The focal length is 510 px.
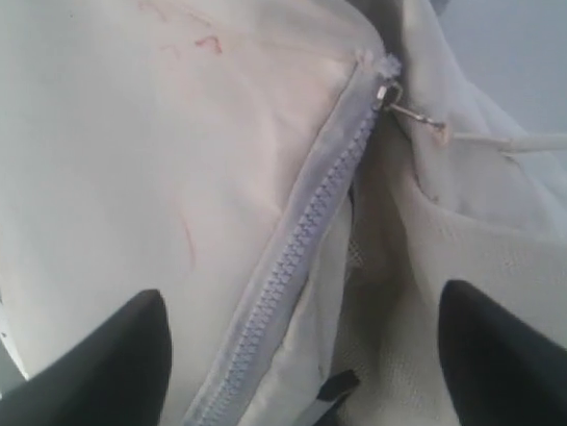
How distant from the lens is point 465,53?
0.241 metres

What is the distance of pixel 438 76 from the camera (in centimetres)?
15.0

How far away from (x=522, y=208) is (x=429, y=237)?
0.032 metres

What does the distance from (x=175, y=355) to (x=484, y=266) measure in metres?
0.113

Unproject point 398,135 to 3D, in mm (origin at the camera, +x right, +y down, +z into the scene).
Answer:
(38, -25, 168)

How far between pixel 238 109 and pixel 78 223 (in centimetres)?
7.8

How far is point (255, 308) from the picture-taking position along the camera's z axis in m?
0.169

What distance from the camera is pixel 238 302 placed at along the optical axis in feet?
0.564

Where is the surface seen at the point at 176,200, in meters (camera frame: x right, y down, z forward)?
(-0.037, -0.004, 0.178)

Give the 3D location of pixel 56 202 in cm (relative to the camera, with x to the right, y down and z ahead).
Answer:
(-8.5, -0.4, 19.5)

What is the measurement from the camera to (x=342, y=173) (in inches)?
6.27

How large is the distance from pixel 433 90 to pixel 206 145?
74 millimetres

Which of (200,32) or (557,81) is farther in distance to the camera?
(557,81)

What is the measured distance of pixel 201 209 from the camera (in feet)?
0.573

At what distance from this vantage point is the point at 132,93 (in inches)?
6.95

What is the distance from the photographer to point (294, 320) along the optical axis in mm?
172

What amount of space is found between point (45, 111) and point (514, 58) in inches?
7.81

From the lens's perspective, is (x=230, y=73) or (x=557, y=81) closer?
(x=230, y=73)

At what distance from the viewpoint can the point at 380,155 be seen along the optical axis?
0.179 metres

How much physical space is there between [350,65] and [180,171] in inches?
2.65
